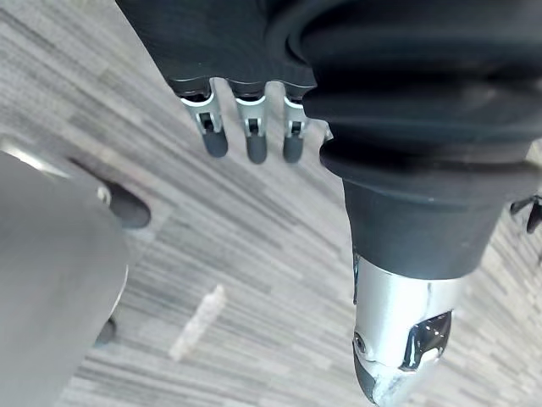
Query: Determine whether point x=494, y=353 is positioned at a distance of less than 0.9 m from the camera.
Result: No
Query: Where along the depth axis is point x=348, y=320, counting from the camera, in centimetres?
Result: 80.0 cm
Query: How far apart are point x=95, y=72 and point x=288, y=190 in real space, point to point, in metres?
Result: 0.457 m
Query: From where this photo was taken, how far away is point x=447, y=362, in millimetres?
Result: 1072 mm
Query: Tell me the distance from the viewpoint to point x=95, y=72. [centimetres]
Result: 46.2 cm
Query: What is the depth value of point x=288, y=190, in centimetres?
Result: 65.4 cm
